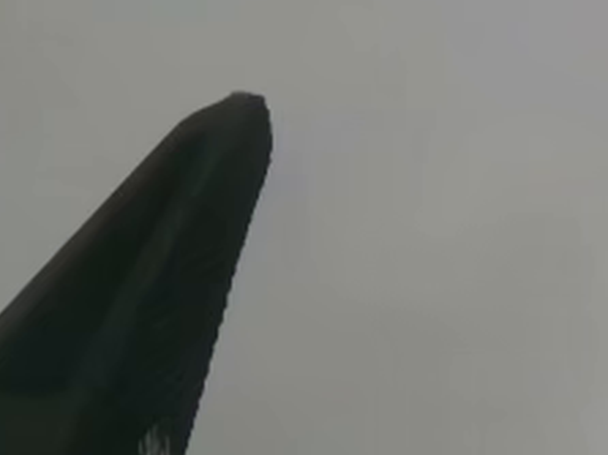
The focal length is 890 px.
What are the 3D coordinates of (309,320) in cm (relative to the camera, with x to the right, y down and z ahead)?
(0.3, 2.9, 28.6)

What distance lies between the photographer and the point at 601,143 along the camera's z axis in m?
0.323

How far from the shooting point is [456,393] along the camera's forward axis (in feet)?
0.846

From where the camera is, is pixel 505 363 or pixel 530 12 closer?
pixel 505 363

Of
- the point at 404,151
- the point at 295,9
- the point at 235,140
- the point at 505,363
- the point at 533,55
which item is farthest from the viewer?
the point at 295,9

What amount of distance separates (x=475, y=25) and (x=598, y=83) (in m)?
0.066

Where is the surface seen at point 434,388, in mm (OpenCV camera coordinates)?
(39, 47, 261)

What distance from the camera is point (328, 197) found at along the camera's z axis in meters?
0.323

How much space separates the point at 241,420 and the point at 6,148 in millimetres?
161

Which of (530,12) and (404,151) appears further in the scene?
(530,12)

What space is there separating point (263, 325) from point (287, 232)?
4.0 centimetres

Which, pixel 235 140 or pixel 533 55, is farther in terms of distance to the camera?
pixel 533 55

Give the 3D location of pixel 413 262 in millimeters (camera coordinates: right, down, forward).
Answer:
(36, 12, 295)

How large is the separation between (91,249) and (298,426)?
0.566 feet

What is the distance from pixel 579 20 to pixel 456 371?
197mm

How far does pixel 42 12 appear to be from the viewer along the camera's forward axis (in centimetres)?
43.7

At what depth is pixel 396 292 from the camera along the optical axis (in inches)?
11.34

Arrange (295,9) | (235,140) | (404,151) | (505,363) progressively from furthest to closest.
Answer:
1. (295,9)
2. (404,151)
3. (505,363)
4. (235,140)

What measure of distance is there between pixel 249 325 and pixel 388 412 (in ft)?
0.181

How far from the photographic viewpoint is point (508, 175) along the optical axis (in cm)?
31.8

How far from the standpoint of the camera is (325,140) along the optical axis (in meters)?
0.346

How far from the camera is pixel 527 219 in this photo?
30.1 cm

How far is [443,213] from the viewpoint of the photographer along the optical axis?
1.015ft
